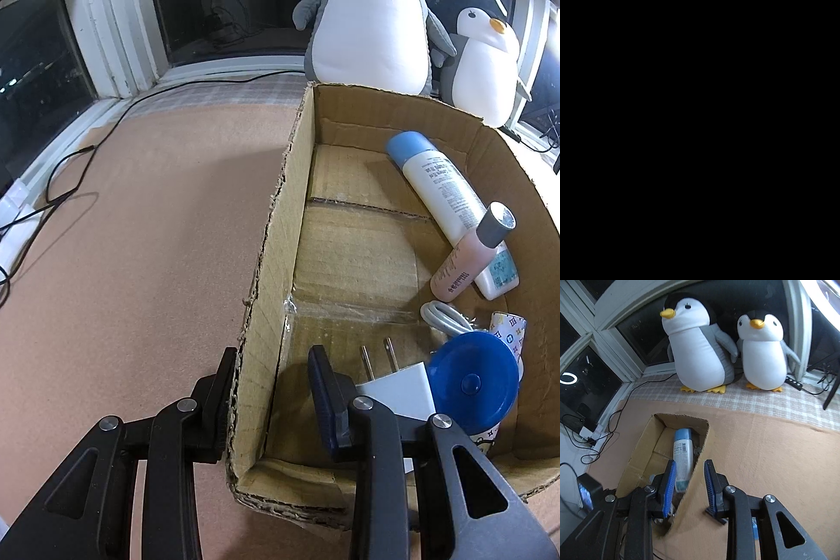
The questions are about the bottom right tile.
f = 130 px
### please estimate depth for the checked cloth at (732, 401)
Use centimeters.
35.7

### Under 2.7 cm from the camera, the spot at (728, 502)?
no

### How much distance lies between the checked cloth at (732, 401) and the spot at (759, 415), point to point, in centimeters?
8.7

